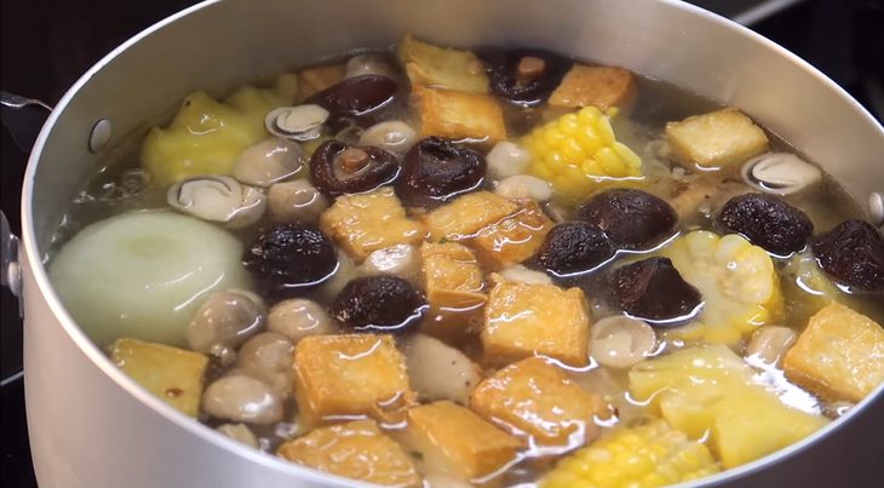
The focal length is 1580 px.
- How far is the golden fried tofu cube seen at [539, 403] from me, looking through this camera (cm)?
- Along the camera's viewing axis, the golden fried tofu cube seen at [539, 403] is 55.3 cm out.
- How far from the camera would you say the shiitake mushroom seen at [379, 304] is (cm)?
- The camera sees the shiitake mushroom seen at [379, 304] at a depth of 58.5 cm.
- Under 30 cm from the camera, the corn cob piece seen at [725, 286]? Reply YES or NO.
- NO
